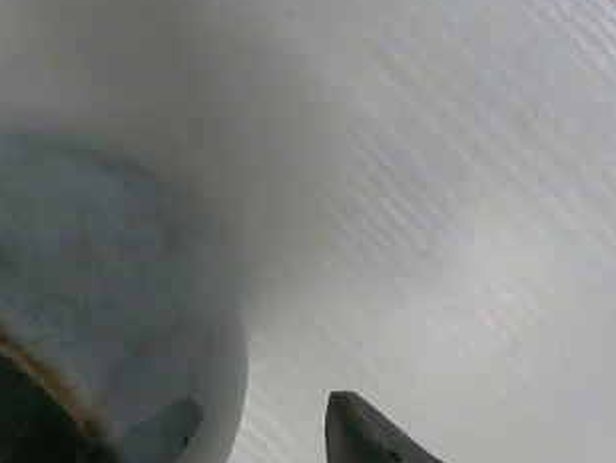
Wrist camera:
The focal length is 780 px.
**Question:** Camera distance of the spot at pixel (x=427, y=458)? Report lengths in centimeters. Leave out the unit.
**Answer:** 10.9

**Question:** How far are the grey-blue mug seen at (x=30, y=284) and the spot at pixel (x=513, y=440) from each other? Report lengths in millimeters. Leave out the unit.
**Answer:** 135

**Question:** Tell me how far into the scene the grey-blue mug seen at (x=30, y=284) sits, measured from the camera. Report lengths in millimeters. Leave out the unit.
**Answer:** 108

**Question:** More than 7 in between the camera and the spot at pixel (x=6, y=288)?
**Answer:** No

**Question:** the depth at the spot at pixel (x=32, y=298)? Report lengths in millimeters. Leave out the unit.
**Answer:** 106

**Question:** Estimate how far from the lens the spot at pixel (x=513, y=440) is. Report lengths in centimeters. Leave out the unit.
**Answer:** 19.7

